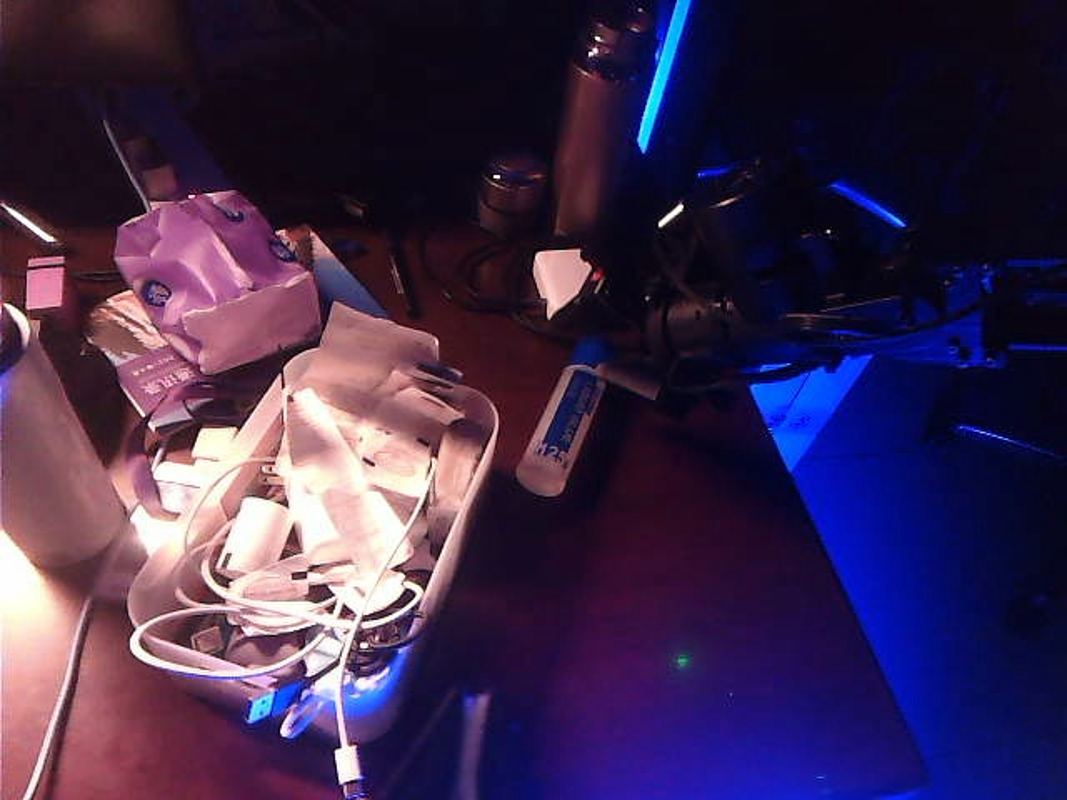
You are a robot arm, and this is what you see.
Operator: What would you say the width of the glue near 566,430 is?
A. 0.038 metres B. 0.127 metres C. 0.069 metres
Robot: A
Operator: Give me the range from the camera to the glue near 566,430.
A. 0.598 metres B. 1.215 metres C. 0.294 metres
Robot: A
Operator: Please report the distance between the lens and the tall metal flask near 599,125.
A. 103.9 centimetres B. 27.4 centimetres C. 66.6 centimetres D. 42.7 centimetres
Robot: C
